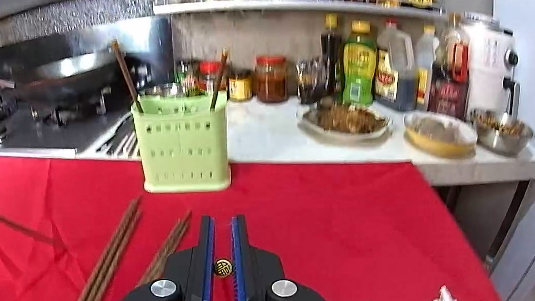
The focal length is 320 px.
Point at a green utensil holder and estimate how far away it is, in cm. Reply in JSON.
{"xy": [181, 137], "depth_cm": 46.2}
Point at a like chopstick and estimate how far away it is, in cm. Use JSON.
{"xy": [133, 95], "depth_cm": 42.1}
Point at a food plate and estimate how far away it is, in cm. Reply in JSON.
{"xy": [437, 134], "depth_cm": 55.4}
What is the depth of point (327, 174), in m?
0.515
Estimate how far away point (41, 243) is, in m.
0.384
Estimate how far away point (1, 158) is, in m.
0.636
